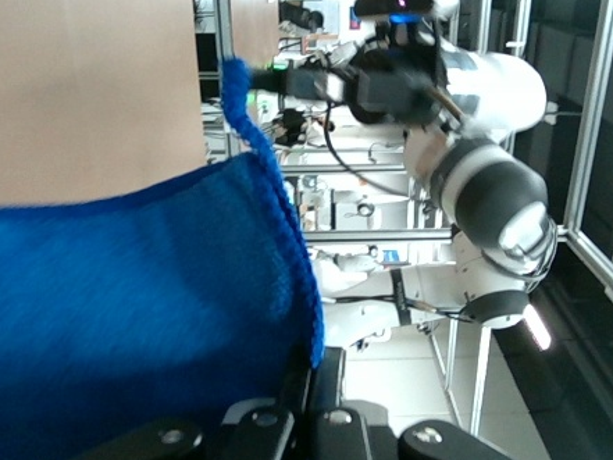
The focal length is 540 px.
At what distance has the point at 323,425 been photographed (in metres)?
0.120

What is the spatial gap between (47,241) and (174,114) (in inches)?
46.04

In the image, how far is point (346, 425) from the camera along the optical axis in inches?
4.71

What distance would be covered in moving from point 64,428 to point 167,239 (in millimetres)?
64

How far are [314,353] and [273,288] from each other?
0.92 inches

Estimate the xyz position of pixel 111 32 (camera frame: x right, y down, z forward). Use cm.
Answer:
(-33.1, -33.7, 92.3)

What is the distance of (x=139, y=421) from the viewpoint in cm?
16.8

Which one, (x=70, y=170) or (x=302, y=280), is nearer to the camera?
(x=302, y=280)

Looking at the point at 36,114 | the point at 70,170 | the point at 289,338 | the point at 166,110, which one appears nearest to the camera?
the point at 289,338

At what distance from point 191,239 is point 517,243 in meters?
0.438

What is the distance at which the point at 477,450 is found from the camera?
0.354 feet

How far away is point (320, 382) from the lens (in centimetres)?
14.2

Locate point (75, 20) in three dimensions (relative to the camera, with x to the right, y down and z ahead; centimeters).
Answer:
(-33.4, -30.5, 78.7)

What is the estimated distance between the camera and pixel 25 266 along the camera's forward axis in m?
0.188

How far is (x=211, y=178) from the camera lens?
18.4cm

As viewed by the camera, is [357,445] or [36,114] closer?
[357,445]

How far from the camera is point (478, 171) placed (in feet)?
1.660

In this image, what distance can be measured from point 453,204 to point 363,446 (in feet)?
1.460

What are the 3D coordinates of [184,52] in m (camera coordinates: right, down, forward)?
(-0.317, -0.464, 1.400)

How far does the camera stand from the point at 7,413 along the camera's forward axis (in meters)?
0.175

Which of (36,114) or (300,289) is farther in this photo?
(36,114)

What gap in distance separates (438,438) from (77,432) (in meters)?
0.117

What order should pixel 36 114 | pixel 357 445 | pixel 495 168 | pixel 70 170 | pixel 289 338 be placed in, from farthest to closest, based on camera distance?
1. pixel 70 170
2. pixel 36 114
3. pixel 495 168
4. pixel 289 338
5. pixel 357 445
